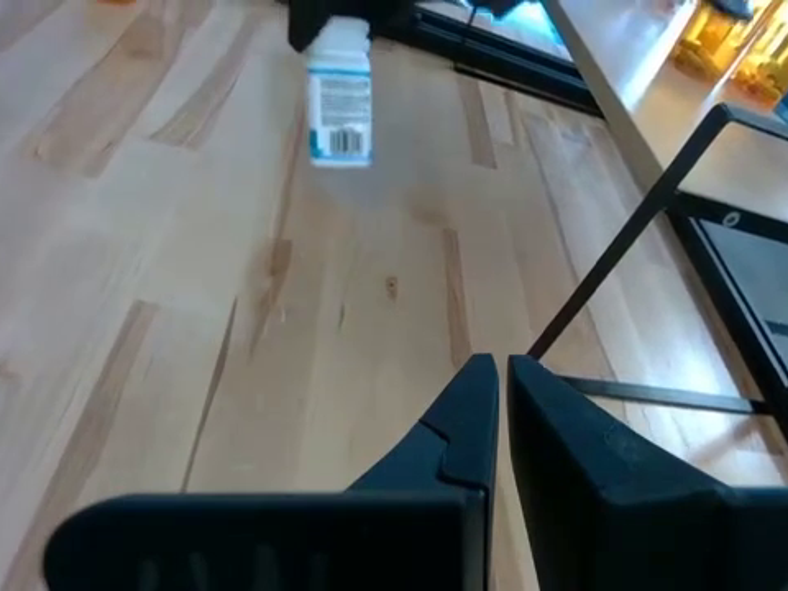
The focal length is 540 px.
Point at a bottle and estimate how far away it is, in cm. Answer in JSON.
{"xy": [339, 51], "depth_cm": 30.4}
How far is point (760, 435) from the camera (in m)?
0.353
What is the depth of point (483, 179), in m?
0.445
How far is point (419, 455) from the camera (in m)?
0.066
